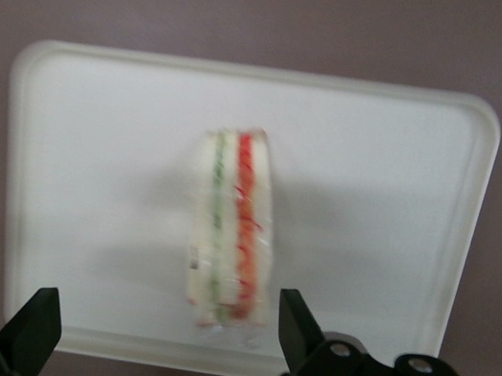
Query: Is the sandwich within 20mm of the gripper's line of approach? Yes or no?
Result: No.
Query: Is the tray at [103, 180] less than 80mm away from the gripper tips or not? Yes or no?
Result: No.
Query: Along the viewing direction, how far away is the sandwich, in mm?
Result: Approximately 286mm.
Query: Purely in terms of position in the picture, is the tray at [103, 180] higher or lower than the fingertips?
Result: Higher.
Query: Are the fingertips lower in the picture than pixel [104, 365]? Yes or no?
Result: No.
